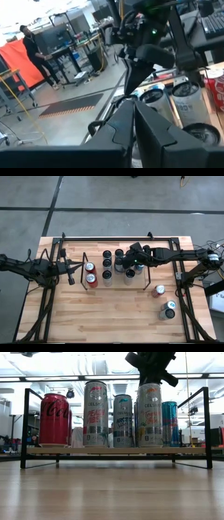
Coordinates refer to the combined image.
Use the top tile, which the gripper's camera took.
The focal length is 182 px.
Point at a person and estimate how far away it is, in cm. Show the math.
Position in the image: (34, 47)
Endpoints: (24, 37), (59, 82)
Size in the image = sqrt((59 - 24)^2 + (82 - 37)^2) = 57 px
Real size: about 141.4 cm
Distance = focal length * real size / size in the image = 182 * 141.4 / 57 = 451.5 cm
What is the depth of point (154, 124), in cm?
7.4
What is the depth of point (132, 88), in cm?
37.4
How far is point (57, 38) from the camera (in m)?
4.262
